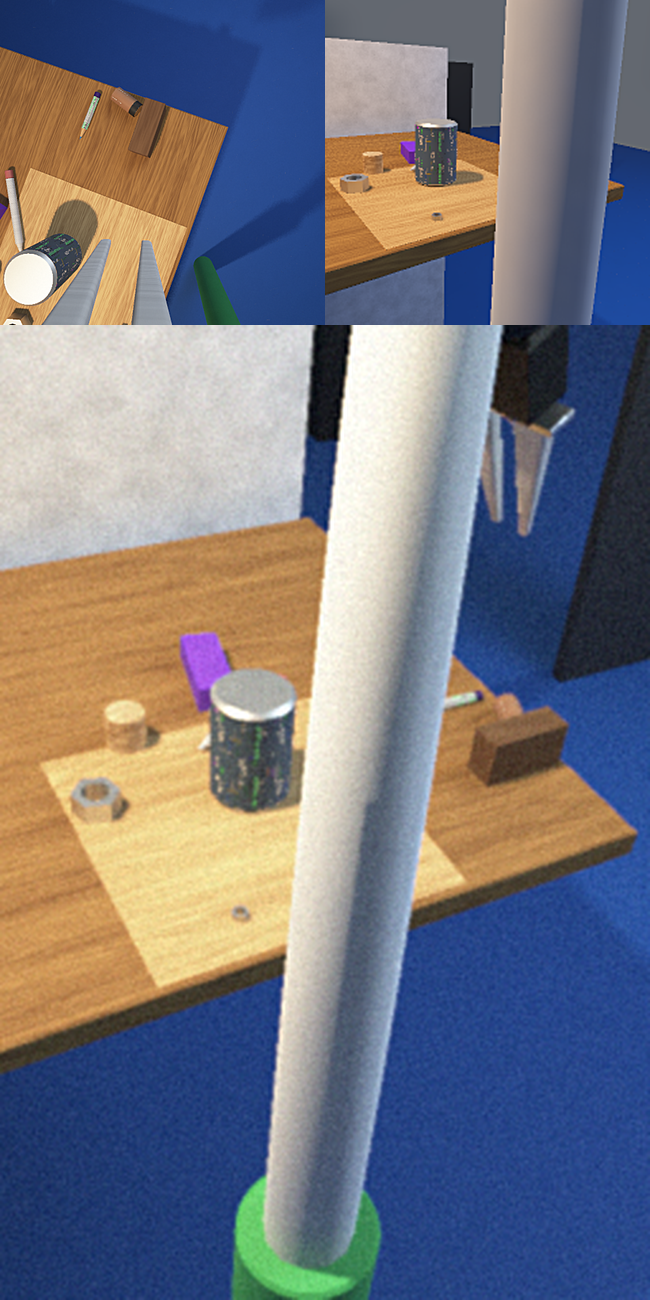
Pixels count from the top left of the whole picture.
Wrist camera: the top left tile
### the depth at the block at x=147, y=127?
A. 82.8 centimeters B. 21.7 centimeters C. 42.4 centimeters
C

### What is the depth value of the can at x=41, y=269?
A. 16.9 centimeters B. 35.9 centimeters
B

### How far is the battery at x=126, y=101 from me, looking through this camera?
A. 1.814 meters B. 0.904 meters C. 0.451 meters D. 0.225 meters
C

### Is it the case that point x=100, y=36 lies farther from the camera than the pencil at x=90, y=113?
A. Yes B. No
A

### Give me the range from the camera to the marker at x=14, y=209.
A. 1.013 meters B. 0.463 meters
B

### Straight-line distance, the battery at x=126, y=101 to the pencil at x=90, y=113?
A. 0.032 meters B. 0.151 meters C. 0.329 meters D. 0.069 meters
D

